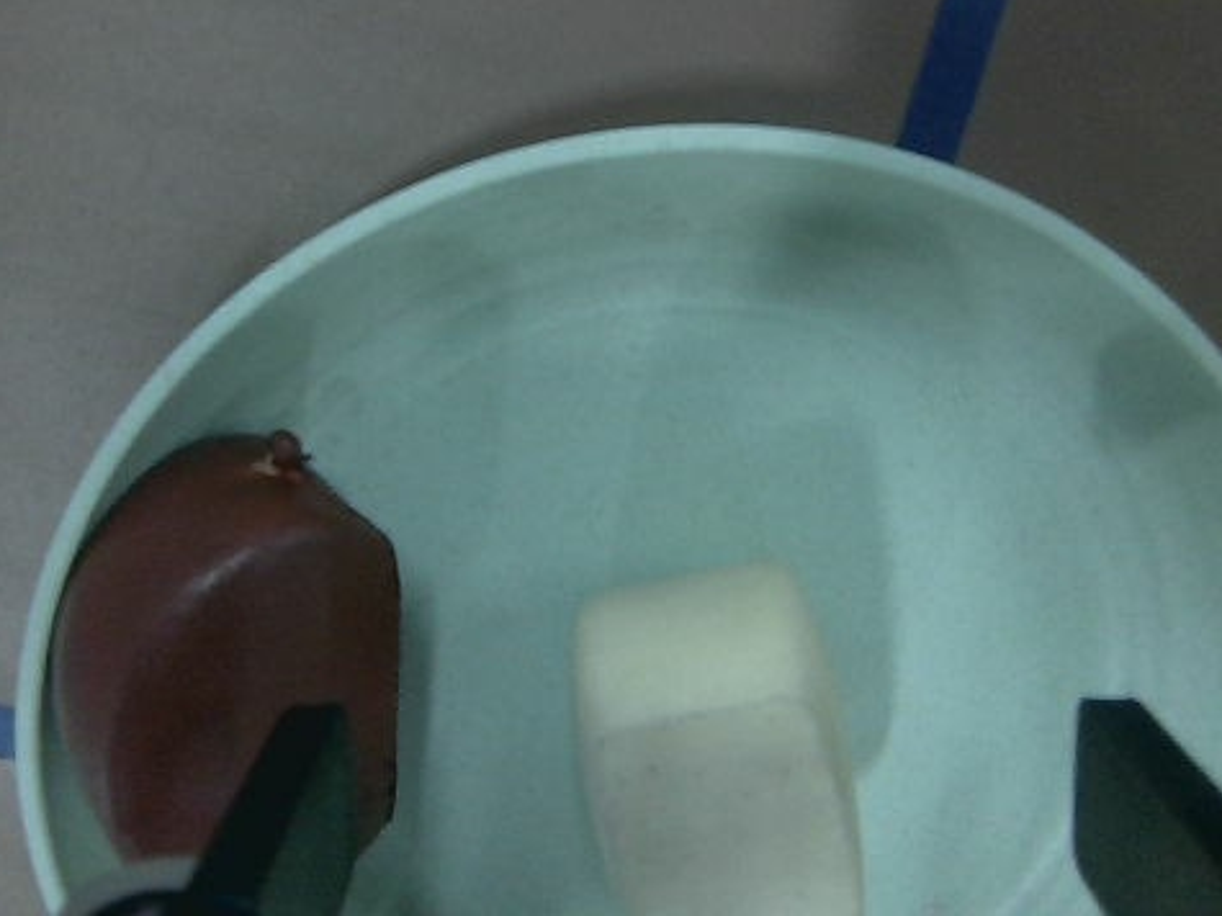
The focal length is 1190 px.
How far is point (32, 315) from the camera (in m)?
0.182
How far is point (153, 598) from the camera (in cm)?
15.3
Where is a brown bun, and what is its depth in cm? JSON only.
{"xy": [222, 647], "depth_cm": 15.3}
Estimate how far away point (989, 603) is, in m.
0.199
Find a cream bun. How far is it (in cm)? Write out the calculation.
Position in the image: (708, 724)
Opposite edges: (583, 769), (841, 735)
Size in pixels = √((841 - 583)² + (769 - 735)²) = 260 px
Actual size ≈ 3.6 cm
Distance from the camera = focal length · actual size / size in pixels = 1190 · 3.6 / 260 = 16.5 cm
